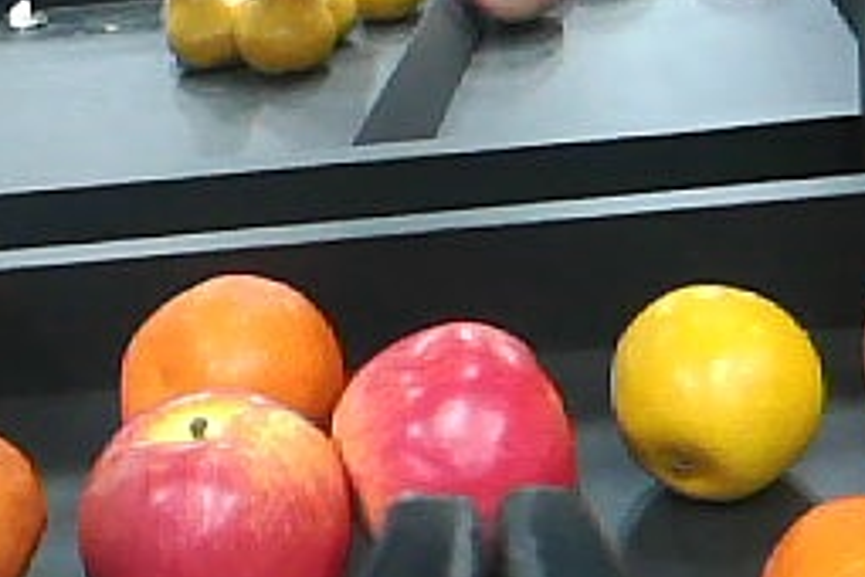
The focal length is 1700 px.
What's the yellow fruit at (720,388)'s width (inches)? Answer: About 3.2 inches
